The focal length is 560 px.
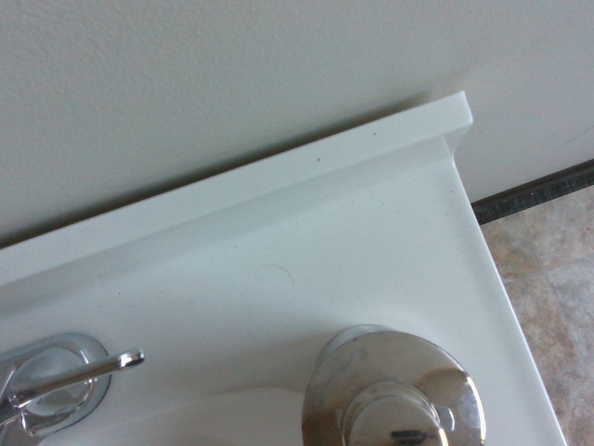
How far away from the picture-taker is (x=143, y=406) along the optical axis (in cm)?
35.7

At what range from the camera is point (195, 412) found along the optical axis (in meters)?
0.355
